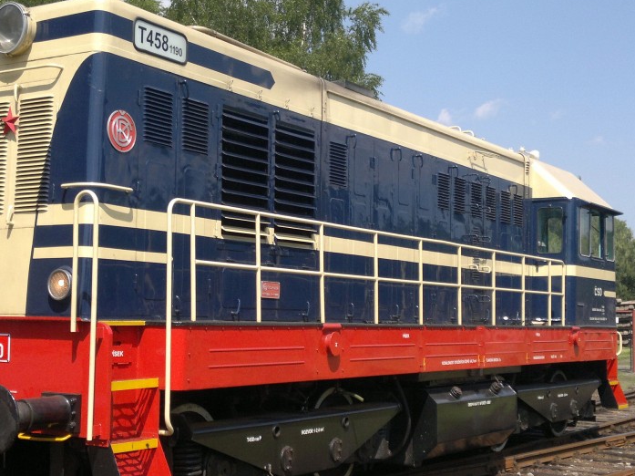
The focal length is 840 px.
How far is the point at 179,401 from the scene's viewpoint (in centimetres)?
624

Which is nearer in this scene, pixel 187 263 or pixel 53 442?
pixel 53 442

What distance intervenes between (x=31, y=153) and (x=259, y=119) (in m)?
2.22

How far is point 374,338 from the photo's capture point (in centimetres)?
791

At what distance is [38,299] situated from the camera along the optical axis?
6.30 m

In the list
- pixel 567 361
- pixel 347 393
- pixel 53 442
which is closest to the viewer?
pixel 53 442

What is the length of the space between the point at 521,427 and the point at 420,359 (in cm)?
331

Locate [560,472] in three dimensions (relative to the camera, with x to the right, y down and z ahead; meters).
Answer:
(3.03, 2.93, 10.55)

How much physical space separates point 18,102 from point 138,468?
312 cm

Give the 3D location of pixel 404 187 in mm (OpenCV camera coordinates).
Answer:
(1024, -598, 10103)

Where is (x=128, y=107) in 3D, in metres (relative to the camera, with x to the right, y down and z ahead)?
(-1.48, -1.02, 6.56)

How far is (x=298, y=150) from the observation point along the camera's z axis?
839 cm

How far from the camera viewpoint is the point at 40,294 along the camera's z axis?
6.29 m

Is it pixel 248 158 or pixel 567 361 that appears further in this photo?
pixel 567 361

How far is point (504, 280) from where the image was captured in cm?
1199

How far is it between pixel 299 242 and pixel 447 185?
3489mm

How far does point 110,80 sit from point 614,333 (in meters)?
9.75

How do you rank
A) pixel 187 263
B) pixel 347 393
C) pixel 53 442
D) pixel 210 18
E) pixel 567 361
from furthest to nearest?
pixel 210 18, pixel 567 361, pixel 347 393, pixel 187 263, pixel 53 442

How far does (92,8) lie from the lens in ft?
21.0

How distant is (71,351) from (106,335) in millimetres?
315

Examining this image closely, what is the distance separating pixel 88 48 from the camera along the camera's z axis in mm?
6370

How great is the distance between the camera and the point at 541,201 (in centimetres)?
1299

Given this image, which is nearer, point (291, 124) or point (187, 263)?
point (187, 263)
